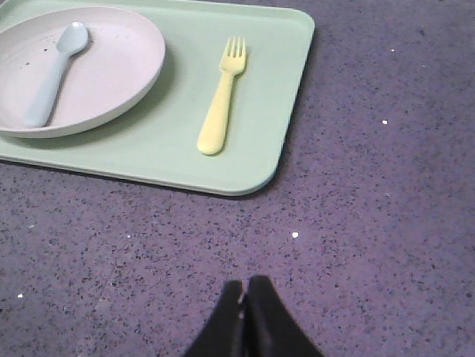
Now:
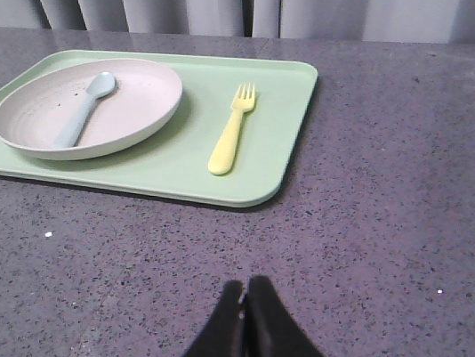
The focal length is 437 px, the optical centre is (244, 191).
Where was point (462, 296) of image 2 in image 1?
[462, 296]
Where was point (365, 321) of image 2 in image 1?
[364, 326]
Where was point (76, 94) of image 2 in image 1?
[45, 50]
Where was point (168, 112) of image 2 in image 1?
[151, 78]
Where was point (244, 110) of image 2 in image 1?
[234, 73]
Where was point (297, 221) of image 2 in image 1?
[294, 210]
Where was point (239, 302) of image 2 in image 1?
on the gripper
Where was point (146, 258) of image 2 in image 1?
[137, 255]
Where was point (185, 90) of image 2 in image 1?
[168, 45]
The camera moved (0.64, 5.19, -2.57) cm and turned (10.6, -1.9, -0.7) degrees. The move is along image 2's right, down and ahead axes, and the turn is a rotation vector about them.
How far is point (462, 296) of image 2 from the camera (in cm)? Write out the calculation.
Match in image 1: (462, 296)
Lens distortion: small
Corrected for the turn = (462, 296) rotated by (-10.6, 1.9, 0.7) degrees = (494, 393)
Disparity in y = 393 - 296 = 97 px
Pixels from centre = 393 - 191 = 202 px
Depth = (focal length × move down - pixels from centre × move ahead) / disparity = (437 × 5.19 - 202 × (-2.57)) / 97 = (2268.03 - (-519.14)) / 97 = 2787.17 / 97 = 28.7 cm
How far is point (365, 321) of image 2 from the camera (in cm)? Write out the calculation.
Match in image 1: (364, 326)
Lens distortion: small
Corrected for the turn = (364, 326) rotated by (-10.6, 1.9, 0.7) degrees = (388, 425)
Disparity in y = 425 - 321 = 104 px
Pixels from centre = 425 - 191 = 234 px
Depth = (focal length × move down - pixels from centre × move ahead) / disparity = (437 × 5.19 - 234 × (-2.57)) / 104 = (2268.03 - (-601.38)) / 104 = 2869.41 / 104 = 27.6 cm
